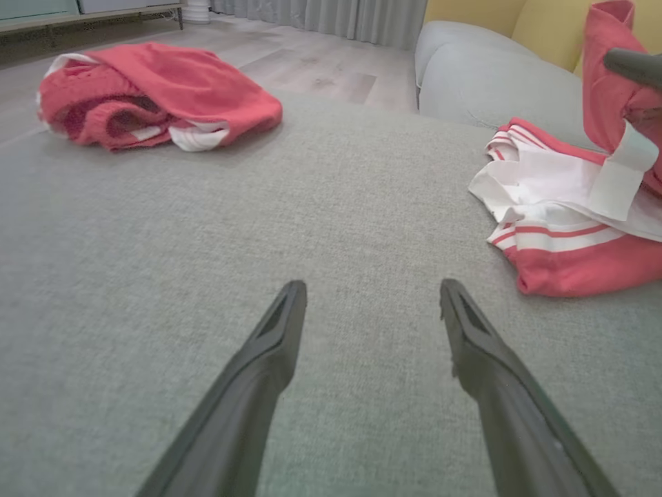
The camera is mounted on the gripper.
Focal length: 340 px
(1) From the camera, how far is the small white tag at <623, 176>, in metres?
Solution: 0.178 metres
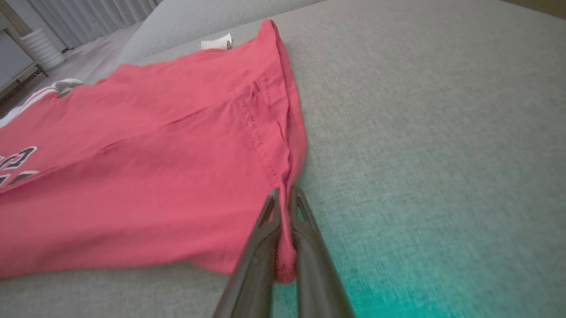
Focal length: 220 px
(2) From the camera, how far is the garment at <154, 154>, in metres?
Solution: 0.135 metres
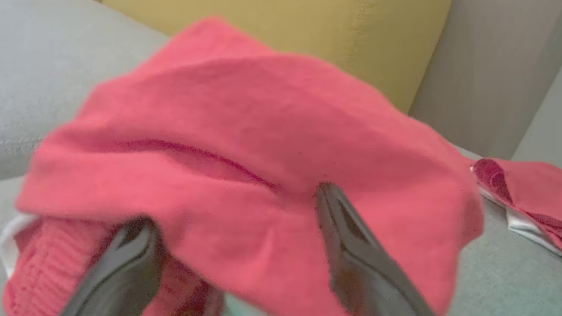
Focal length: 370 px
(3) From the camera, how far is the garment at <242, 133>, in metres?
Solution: 0.097 metres
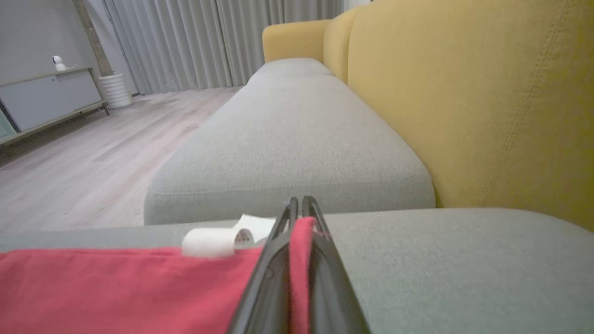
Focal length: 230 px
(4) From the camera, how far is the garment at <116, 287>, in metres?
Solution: 0.174 metres
